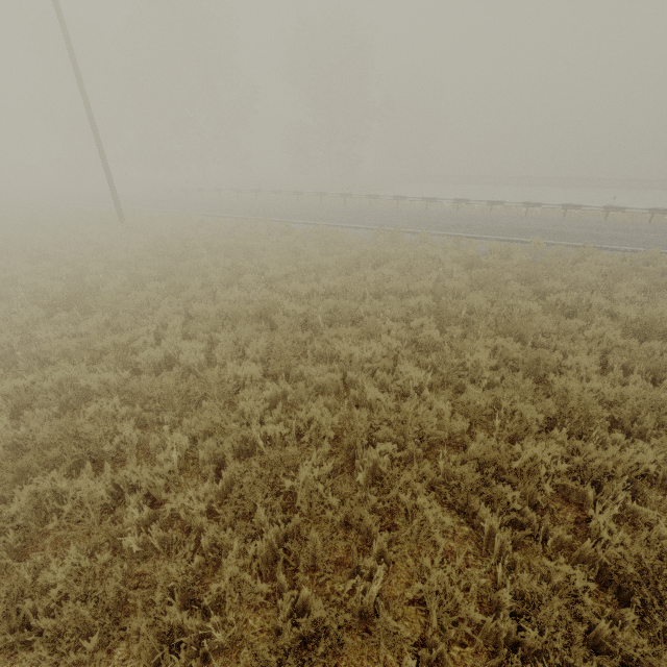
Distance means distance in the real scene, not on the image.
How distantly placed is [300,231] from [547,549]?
568 inches

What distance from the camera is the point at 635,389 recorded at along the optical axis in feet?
16.9

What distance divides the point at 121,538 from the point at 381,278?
842 cm

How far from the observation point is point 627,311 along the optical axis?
727 centimetres

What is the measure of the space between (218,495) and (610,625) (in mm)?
3905

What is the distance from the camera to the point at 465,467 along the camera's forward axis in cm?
391

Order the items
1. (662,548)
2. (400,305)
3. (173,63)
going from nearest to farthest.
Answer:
1. (662,548)
2. (400,305)
3. (173,63)

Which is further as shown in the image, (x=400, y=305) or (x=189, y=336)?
(x=400, y=305)

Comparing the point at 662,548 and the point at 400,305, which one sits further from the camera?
the point at 400,305

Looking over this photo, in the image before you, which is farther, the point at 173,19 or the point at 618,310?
the point at 173,19

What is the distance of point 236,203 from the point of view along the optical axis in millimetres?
24422

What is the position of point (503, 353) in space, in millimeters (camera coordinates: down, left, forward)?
(378, -3169, 6203)

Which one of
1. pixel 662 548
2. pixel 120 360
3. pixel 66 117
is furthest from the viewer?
pixel 66 117

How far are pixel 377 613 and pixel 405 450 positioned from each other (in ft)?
6.45

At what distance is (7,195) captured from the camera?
30781mm

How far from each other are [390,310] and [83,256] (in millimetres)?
11940

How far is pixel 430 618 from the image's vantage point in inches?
110

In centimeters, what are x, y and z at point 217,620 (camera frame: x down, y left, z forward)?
(213, 86, 247)

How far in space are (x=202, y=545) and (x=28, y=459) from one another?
7.43 ft

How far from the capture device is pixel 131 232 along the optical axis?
14.9m

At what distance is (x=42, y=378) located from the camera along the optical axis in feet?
18.9
